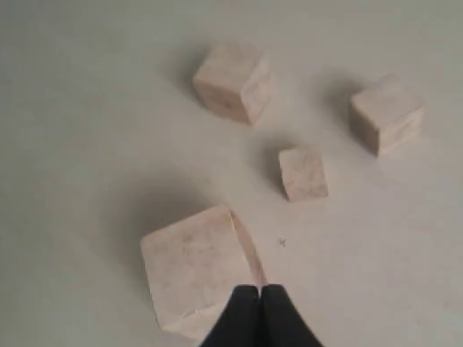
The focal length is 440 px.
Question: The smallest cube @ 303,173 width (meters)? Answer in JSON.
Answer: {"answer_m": 0.040}

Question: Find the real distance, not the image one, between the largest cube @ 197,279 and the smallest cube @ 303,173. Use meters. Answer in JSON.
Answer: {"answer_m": 0.142}

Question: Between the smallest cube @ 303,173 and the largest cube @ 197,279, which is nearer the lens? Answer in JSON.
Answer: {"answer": "largest cube"}

